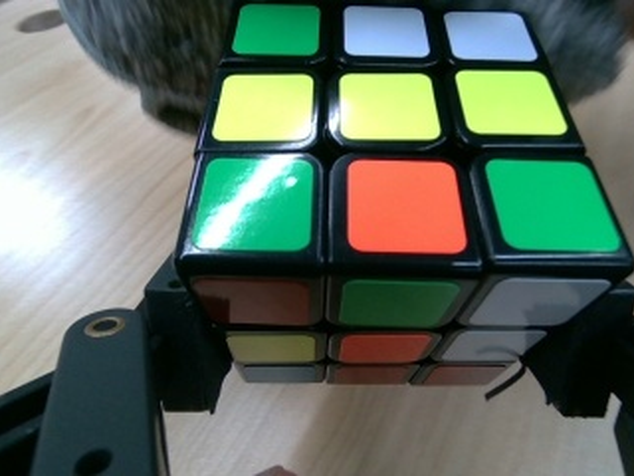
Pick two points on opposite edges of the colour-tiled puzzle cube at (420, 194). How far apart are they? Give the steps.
Actual size ≈ 6.3 cm
Endpoints: (190, 190), (604, 198)
Apparent size = √((604 - 190)² + (198 - 190)²) = 414 px
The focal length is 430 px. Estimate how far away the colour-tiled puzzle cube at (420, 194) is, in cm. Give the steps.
Depth = focal length · actual size / apparent size = 430 · 6.3 / 414 = 6.5 cm
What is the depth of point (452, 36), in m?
0.08
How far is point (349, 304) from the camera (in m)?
0.07
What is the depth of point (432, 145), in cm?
7.0
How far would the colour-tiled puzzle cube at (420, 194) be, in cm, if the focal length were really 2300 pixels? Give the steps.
Depth = focal length · actual size / apparent size = 2300 · 6.3 / 414 = 35.0 cm
